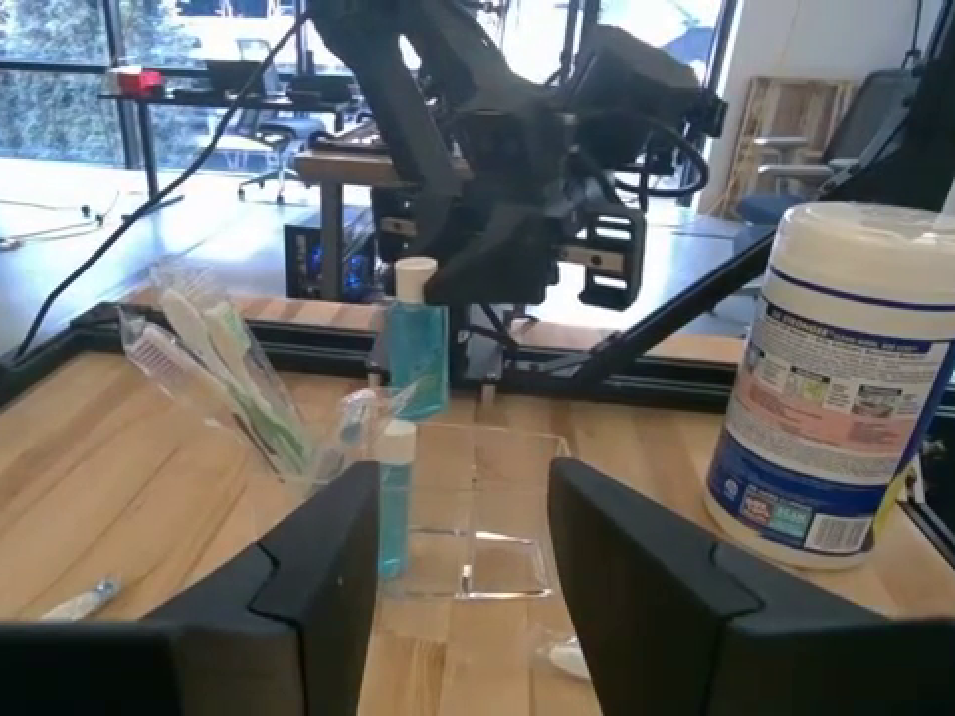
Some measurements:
The fingertips would come level with the white cap @ (414,269) after a forward move of 252 millimetres.
The TCP must translate sideways to align with the white cap @ (414,269), by 10 millimetres to the left.
